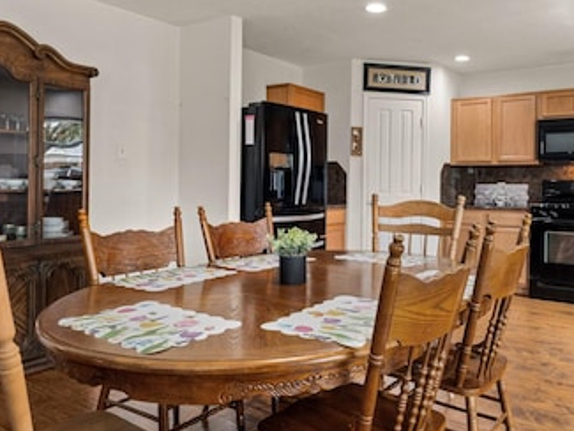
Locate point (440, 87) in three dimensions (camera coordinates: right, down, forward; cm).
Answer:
(172, -142, 546)

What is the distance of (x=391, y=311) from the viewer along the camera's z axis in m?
1.11

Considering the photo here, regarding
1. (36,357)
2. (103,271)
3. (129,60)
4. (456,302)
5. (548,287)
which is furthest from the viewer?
(548,287)

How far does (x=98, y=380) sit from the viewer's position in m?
1.26

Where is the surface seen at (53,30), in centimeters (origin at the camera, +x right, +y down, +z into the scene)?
(-157, -125, 352)

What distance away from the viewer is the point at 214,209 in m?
4.11

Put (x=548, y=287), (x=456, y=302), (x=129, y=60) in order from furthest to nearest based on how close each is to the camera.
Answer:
(x=548, y=287)
(x=129, y=60)
(x=456, y=302)

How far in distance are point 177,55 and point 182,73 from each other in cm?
16

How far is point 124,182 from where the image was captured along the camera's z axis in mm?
4000

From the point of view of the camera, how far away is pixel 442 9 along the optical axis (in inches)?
143

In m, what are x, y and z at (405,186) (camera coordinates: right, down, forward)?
(1.30, -0.32, 5.39)

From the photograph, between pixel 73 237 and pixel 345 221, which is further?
pixel 345 221

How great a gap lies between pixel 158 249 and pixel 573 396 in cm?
233

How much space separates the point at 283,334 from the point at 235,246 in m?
1.36

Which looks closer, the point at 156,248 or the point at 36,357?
the point at 156,248

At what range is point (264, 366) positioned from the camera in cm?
116

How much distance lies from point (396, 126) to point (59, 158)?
3.32m

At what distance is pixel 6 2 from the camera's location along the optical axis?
10.8 feet

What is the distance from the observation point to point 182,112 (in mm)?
4274

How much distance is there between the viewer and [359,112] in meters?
5.23

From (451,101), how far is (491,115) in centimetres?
49

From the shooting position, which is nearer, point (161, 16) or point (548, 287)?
point (161, 16)

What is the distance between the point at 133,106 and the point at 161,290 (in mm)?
2549
